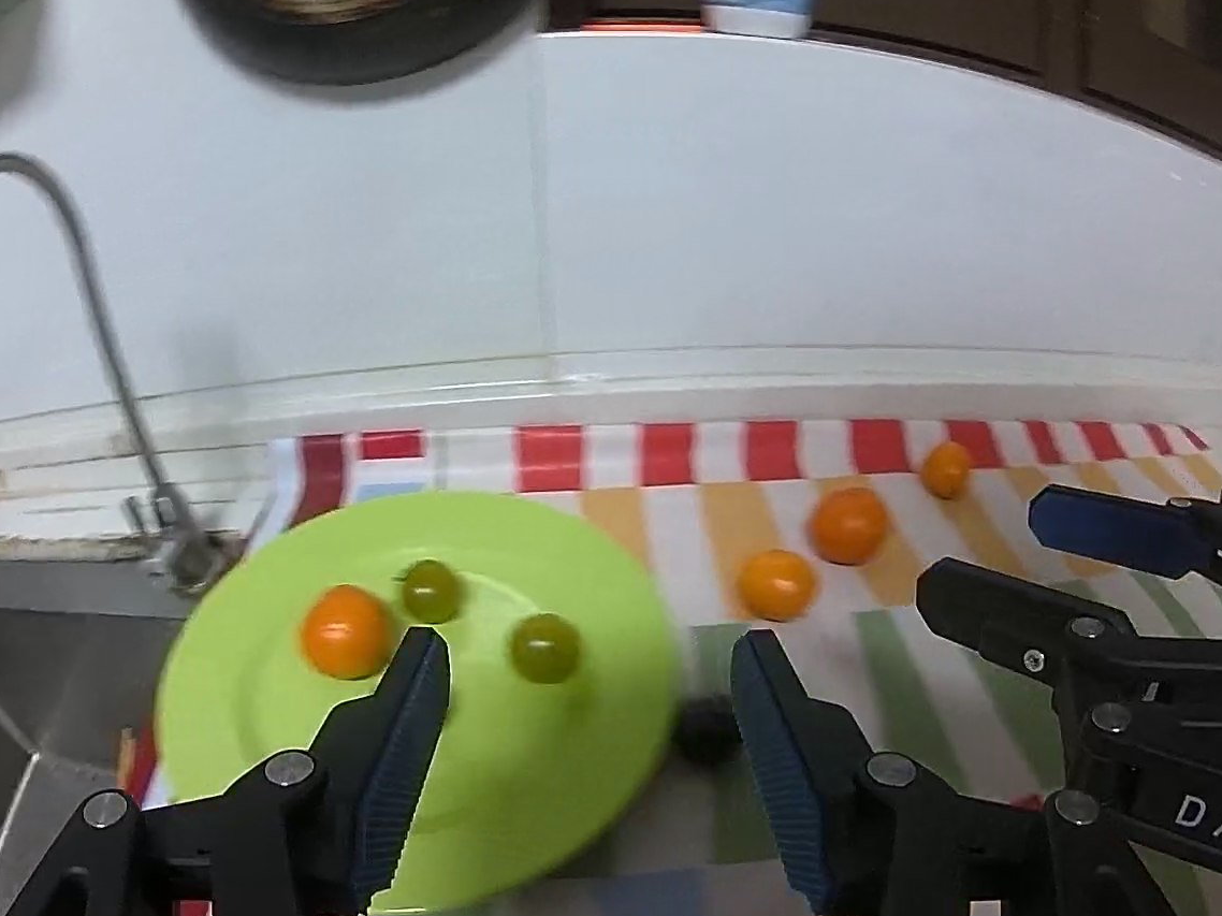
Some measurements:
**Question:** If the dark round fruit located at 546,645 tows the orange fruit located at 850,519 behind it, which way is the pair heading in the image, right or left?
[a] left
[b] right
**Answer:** [a] left

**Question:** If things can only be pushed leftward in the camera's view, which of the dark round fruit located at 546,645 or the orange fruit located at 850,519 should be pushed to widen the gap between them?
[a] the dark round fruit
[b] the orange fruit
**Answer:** [a] the dark round fruit

